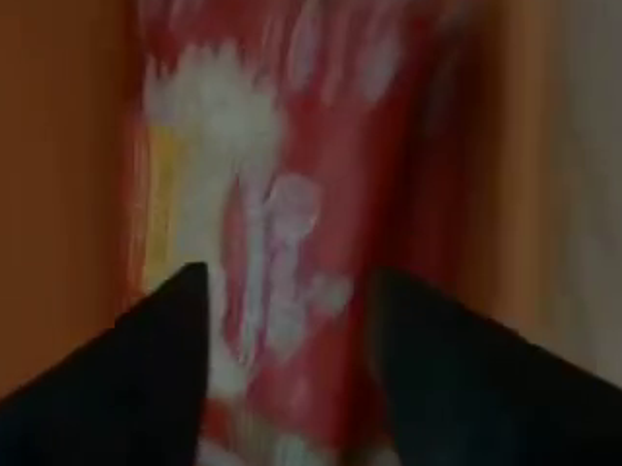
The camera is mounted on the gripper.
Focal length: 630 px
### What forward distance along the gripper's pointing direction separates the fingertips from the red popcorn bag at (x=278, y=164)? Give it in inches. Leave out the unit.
2.4

